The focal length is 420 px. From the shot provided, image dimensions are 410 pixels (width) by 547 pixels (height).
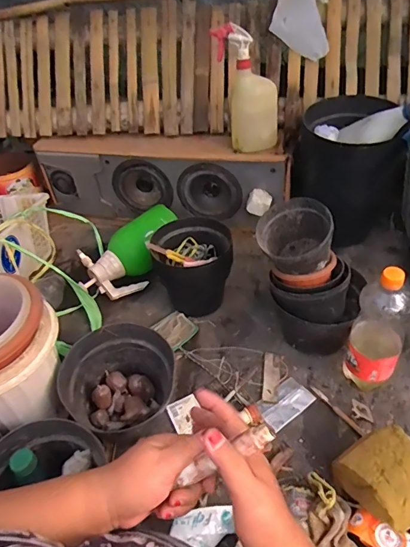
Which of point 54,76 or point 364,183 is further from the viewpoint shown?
point 54,76

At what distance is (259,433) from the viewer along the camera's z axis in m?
0.366

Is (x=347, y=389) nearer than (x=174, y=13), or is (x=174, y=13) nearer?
(x=347, y=389)

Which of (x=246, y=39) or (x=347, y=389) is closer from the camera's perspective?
(x=347, y=389)

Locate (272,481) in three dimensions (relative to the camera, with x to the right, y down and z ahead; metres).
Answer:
(0.059, 0.182, 0.372)

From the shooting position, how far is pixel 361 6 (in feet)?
3.263

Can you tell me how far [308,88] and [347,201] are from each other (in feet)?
1.063

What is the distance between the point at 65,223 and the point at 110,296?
34.0 cm

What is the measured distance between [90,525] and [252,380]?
0.476 m

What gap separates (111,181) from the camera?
112.1cm

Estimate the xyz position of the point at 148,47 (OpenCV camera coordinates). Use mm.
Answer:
(-146, -583, 1050)

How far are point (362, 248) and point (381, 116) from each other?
1.054ft

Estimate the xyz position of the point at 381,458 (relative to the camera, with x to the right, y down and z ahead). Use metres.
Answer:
(0.253, 0.265, 0.615)

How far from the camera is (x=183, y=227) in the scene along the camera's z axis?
36.22 inches

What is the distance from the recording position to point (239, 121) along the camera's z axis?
0.961 metres

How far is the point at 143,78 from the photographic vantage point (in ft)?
3.531

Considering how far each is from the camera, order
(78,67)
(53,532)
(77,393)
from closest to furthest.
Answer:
(53,532), (77,393), (78,67)

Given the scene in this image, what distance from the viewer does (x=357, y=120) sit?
930 millimetres

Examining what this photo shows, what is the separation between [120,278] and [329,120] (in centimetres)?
62.4

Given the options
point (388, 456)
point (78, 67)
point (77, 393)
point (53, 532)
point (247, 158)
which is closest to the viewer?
point (53, 532)

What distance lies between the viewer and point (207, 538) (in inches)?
23.94

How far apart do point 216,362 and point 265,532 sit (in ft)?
1.666

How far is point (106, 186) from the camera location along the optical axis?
113.3cm
